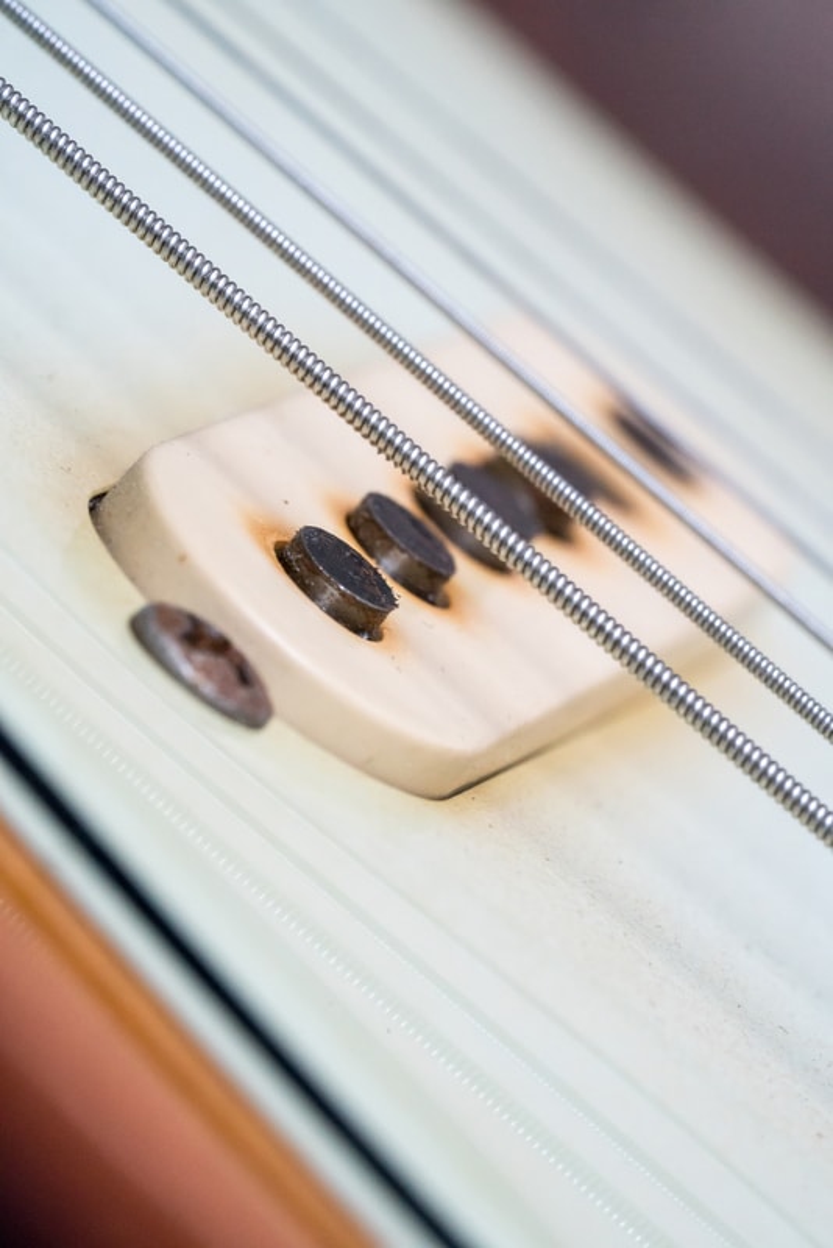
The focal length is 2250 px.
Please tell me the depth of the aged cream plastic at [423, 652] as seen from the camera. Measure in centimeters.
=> About 9.8 cm
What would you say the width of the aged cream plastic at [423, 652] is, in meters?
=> About 0.019 m
